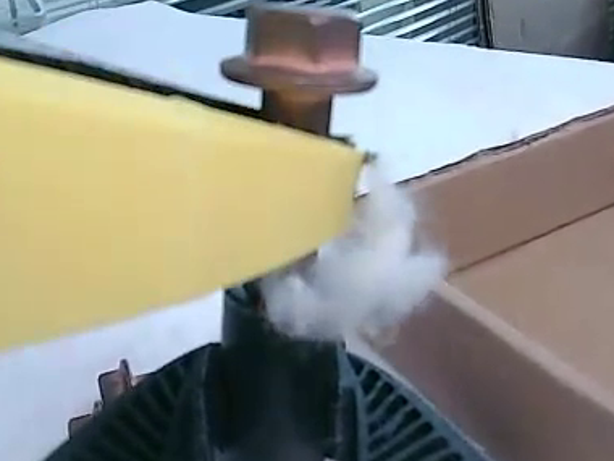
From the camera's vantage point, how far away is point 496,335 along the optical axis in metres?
0.17

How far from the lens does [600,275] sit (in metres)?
0.25

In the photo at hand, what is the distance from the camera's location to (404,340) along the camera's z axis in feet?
0.70

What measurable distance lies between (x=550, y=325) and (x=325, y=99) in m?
0.16

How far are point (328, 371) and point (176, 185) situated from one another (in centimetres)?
6.2

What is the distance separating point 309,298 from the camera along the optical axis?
0.11 m

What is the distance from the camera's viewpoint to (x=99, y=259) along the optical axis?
0.06m

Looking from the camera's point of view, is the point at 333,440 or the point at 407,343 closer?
the point at 333,440

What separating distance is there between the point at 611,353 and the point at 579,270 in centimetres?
4.4

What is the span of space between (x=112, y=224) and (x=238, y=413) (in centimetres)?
6.7

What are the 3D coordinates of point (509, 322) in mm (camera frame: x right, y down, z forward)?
(66, 30, 237)

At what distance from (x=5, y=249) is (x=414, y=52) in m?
0.49

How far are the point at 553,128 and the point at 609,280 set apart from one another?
0.06m

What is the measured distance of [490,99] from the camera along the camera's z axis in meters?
0.42

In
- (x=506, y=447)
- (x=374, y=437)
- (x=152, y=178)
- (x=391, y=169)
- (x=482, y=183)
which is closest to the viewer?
(x=152, y=178)

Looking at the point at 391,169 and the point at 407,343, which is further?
the point at 391,169

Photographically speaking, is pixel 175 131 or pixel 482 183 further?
pixel 482 183

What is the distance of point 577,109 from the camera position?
0.40m

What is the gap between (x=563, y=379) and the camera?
159 millimetres

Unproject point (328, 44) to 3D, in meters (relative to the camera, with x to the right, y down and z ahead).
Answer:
(0.003, -0.025, 0.100)

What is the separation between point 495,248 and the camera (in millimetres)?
256

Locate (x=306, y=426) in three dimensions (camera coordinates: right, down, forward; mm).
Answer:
(0, 33, 123)

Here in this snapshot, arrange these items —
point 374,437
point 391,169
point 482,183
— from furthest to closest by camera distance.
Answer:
point 391,169 > point 482,183 > point 374,437
